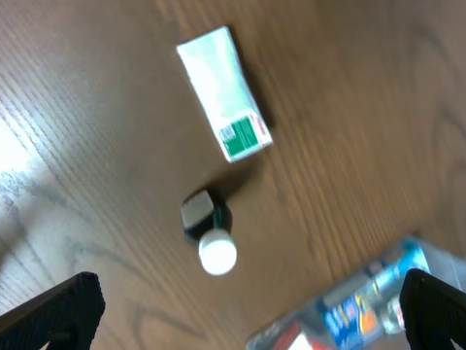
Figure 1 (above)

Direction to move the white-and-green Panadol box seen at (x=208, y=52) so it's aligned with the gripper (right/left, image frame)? right
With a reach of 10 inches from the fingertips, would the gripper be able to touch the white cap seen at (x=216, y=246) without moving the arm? yep
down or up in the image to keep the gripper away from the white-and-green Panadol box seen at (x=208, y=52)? down
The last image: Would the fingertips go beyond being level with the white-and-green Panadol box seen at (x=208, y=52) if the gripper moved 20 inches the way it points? yep
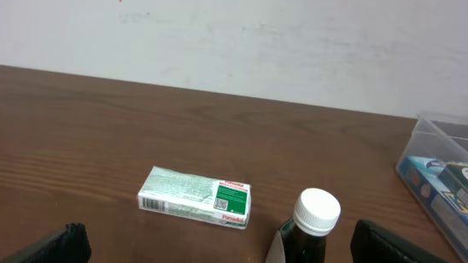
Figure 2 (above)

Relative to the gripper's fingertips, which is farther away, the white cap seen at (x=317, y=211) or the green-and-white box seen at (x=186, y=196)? green-and-white box
